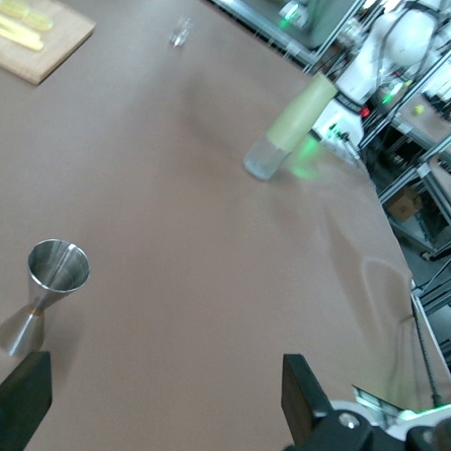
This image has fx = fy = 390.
Along the hand's own axes, what displacement gets it to the jigger @ (58,264)?
Options: right 10 centimetres; up 1 centimetre; forward 15 centimetres | left 10 centimetres; up 1 centimetre; forward 15 centimetres
Answer:
left 10 centimetres; up 1 centimetre; forward 15 centimetres
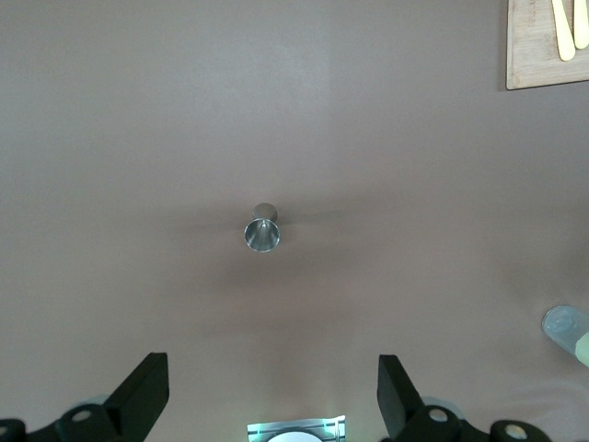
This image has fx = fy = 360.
Along the hand's own axes, what displacement gets it to the polished steel conical jigger @ (262,234)?
Options: left 4 centimetres; up 2 centimetres; forward 36 centimetres | right 4 centimetres; up 2 centimetres; forward 36 centimetres
Answer:
left 4 centimetres; up 2 centimetres; forward 36 centimetres
